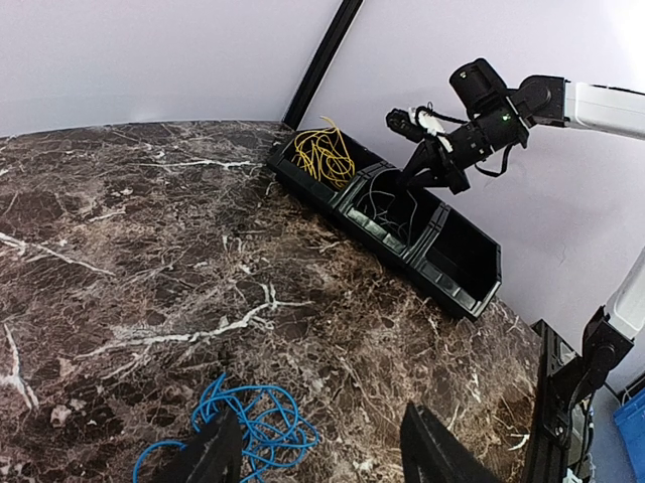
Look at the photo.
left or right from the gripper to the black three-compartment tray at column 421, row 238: Right.
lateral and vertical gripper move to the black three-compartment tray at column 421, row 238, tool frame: Right: 13.7 centimetres, then down: 8.7 centimetres.
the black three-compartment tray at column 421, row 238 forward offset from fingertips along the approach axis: 34.3 centimetres.
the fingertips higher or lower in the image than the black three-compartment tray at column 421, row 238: Lower.
